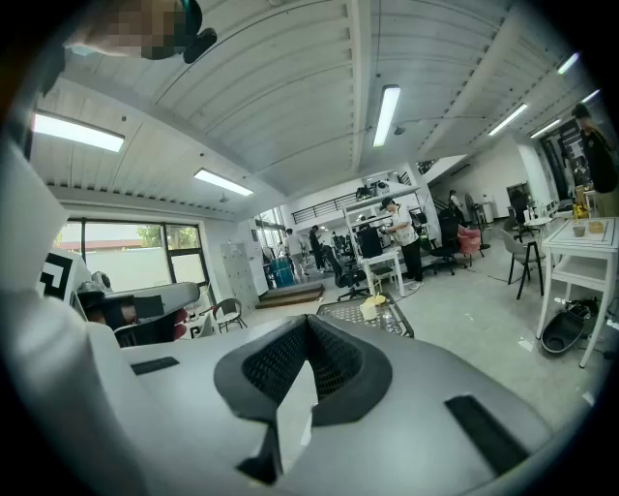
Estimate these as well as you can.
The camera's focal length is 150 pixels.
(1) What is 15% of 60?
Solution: Nine
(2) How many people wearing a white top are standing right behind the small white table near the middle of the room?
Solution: There is one person in a white top standing there.
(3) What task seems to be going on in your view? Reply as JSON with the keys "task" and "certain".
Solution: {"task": "unclear; your gripper isn't visibly handling any object, while people are busy in the background", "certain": false}
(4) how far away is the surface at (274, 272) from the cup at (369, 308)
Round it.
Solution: 4.3 metres
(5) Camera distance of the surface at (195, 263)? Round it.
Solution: 3.1 metres
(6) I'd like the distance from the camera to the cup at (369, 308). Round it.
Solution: 0.8 metres
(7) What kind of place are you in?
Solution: You're in a bright indoor workshop or lab with office chairs, tables and a pale floor.
